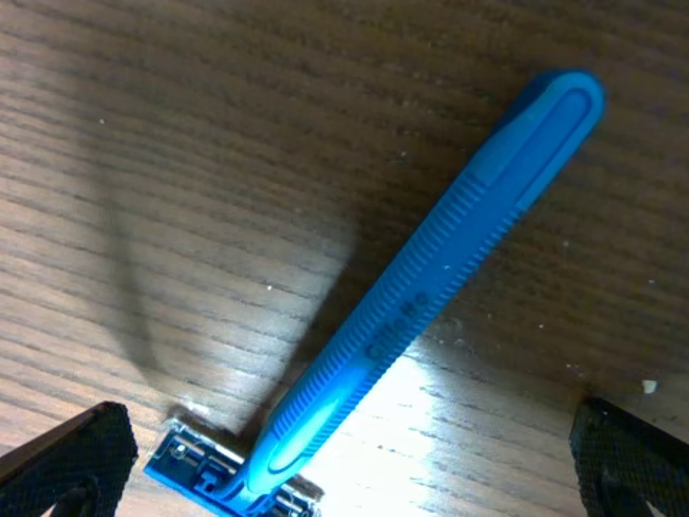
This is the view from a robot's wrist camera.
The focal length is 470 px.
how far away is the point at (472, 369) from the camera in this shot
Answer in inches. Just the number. 3.7
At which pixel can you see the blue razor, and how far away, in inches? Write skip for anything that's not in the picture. (404, 315), 3.1 inches
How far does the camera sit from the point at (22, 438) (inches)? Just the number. 4.7
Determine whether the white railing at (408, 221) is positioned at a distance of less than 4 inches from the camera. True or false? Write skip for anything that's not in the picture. skip
